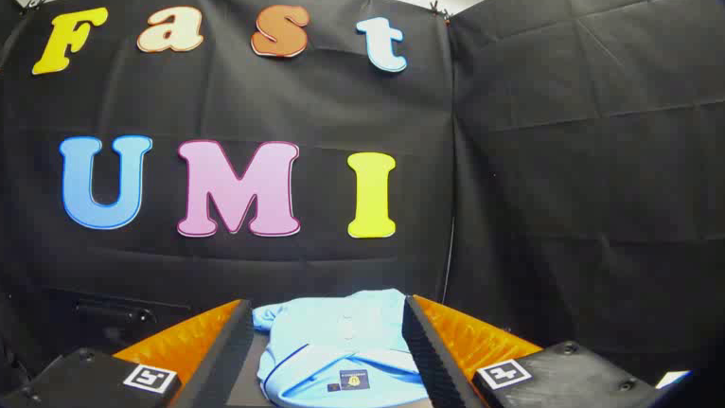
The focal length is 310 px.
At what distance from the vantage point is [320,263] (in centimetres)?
91.0

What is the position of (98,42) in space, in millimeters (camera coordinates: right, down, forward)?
(-919, -635, 638)

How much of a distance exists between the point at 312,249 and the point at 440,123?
660mm

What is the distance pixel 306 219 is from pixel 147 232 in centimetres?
47.9

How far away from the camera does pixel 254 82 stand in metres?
0.867

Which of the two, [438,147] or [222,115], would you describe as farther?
[438,147]

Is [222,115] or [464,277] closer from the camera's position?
[222,115]

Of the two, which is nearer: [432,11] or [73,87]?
[73,87]

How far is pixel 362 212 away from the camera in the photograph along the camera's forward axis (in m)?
0.959

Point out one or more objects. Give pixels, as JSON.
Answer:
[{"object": "light blue shirt", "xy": [336, 358]}, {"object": "handle", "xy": [114, 312]}]

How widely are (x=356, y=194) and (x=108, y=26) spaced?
1171 mm

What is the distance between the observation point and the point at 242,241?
0.836 m

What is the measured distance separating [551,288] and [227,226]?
935mm

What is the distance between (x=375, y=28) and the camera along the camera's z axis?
3.316 feet

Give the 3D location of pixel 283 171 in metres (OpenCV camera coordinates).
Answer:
(-0.231, -0.107, 0.883)

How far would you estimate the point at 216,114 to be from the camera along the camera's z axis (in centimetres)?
81.7

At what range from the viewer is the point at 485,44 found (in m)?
0.911

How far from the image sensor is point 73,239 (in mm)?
628
